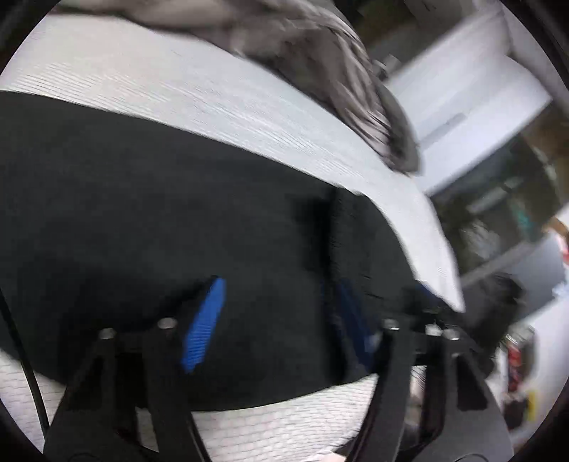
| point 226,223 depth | 17.8 cm |
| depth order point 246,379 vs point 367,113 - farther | Point 367,113 |
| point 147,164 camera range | 15.7 cm |
